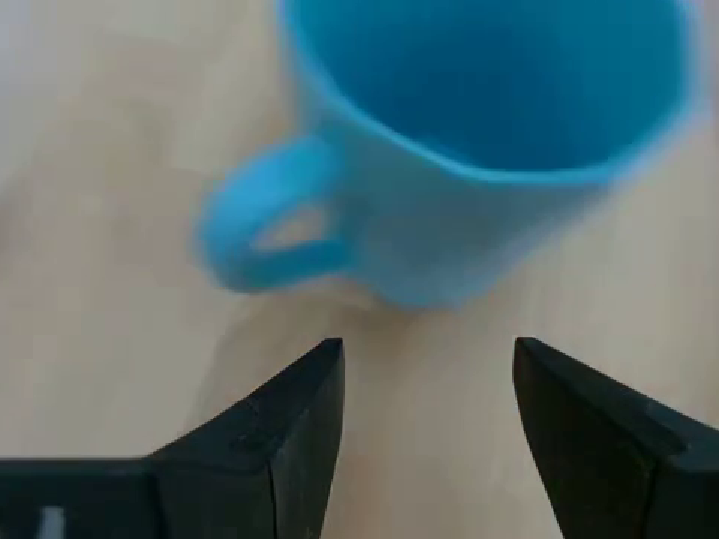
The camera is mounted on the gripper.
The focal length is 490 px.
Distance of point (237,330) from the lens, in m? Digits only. 0.166
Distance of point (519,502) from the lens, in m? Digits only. 0.152
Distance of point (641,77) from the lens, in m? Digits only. 0.113
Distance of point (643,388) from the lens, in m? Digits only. 0.169
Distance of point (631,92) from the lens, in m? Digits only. 0.117
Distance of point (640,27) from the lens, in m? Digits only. 0.113
